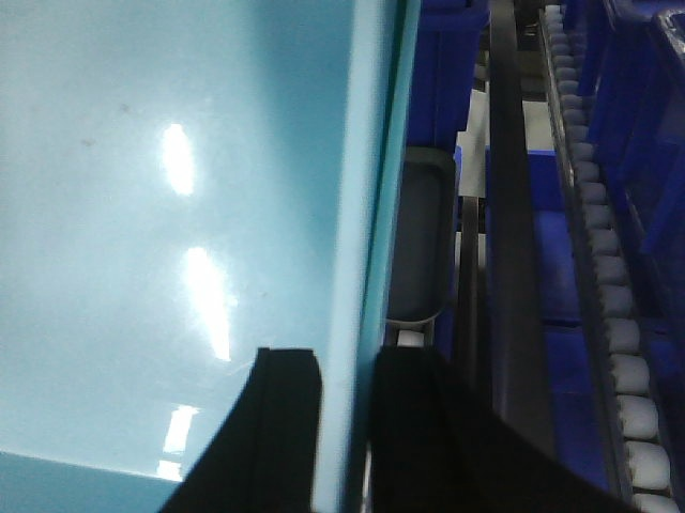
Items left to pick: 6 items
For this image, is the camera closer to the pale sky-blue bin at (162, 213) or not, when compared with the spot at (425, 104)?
yes

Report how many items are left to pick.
There are 6 items left to pick.

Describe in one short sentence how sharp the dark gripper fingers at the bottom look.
The dark gripper fingers look blurry and out of focus.

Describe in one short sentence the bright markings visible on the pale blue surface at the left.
It has several bright white streaks of reflected light.

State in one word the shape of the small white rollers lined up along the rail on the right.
Cylindrical

